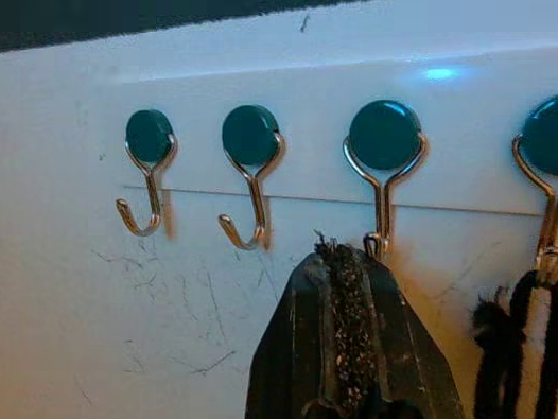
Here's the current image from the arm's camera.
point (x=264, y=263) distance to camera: 146mm.
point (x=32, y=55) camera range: 185mm.
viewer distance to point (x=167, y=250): 169mm.
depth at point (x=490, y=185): 103mm.
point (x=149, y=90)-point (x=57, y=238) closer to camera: Point (x=149, y=90).
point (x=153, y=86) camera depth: 151mm.
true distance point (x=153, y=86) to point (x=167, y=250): 62mm.
